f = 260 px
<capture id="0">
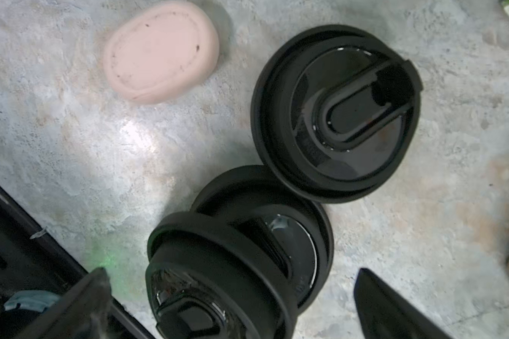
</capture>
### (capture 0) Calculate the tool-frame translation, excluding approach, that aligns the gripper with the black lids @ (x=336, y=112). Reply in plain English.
Shift 5.1 cm to the right and 4.2 cm up.

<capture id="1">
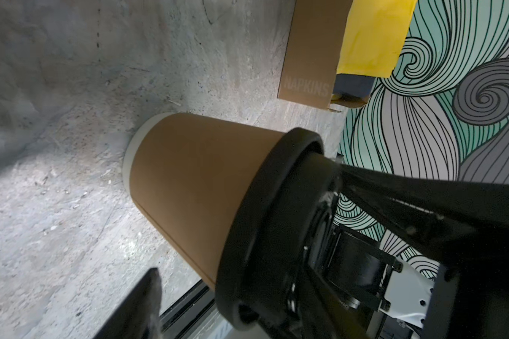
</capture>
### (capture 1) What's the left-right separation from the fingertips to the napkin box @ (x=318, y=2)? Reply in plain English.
8.6 cm to the right, roughly.

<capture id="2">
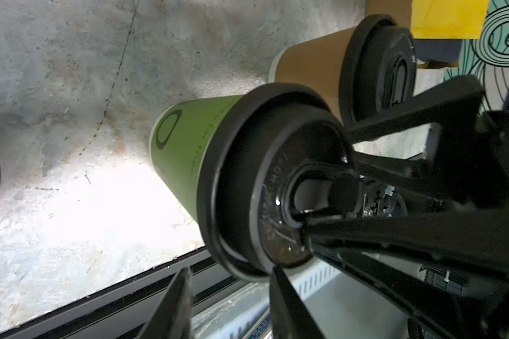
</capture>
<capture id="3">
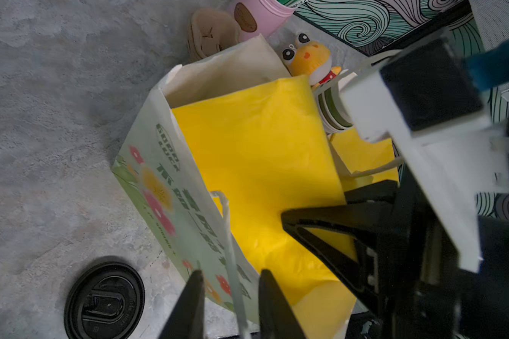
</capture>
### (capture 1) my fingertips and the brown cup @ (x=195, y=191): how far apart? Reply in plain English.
roughly 3.5 cm

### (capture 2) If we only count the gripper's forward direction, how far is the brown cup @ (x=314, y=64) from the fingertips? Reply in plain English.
Looks like 14.3 cm.

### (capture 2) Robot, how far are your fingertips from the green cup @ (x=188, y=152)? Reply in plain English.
roughly 5.4 cm

